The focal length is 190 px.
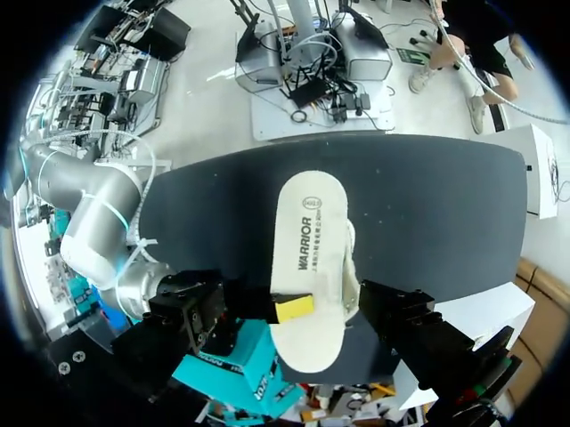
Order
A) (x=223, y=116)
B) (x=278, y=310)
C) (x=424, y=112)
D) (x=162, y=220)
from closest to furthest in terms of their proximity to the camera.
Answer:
(x=278, y=310) → (x=162, y=220) → (x=424, y=112) → (x=223, y=116)

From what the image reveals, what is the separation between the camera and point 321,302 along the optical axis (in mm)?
176

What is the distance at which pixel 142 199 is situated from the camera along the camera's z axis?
255mm

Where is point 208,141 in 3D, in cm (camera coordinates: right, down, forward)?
(-57.0, -53.7, 114.4)

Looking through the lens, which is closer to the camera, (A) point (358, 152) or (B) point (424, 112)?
(A) point (358, 152)

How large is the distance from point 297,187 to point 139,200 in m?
0.25

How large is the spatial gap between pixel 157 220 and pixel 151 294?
32.4cm

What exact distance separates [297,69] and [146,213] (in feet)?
3.07

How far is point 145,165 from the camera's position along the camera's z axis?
101.8 centimetres

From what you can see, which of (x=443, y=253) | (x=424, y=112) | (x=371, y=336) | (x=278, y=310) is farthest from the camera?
(x=424, y=112)

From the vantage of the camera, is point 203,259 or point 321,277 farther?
point 203,259

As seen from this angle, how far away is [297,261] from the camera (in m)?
0.18

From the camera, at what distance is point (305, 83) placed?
826 millimetres

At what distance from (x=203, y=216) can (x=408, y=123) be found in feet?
3.77

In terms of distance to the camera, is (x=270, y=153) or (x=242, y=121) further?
(x=242, y=121)

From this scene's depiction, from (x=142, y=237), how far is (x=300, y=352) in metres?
0.56

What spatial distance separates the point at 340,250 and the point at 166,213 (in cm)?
44.0

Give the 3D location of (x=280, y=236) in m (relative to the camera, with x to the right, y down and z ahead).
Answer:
(-0.010, 0.016, 0.174)

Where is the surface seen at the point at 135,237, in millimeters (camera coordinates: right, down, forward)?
(-252, 29, 228)

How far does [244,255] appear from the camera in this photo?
0.38 meters

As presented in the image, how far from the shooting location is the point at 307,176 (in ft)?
0.55

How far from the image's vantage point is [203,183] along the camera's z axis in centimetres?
36.8

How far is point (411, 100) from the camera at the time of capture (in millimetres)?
806
